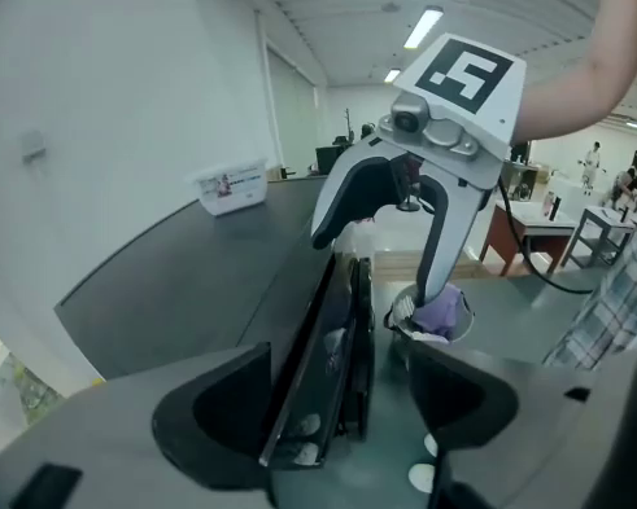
**Question:** Estimate how far from the lens point <392, 324> is. Report lengths in centimeters.
**Answer:** Roughly 78cm from the viewpoint.

**Question:** Give me the depth of point <312, 67>. Report lengths in centimeters.
**Answer:** About 301cm.

**Question:** Is point <240, 140> or point <348, 87> the nearer one?
**Answer:** Point <240, 140> is nearer the lens.

**Question:** Next, the distance between point <476, 144> and point <392, 324>. Report lengths in centimeters.
**Answer:** Straight line: 82cm.

**Question:** From the camera, how far is point <494, 263>? Report lengths in centimeters.
**Answer:** Maybe 132cm.

**Question:** dist point <191, 198> to point <494, 263>? Report lengths in centimeters.
**Answer:** Somewhere around 227cm.

**Question:** Give me the range from the camera to point <476, 144>. Report lengths in centimeters.
**Answer:** 9cm.

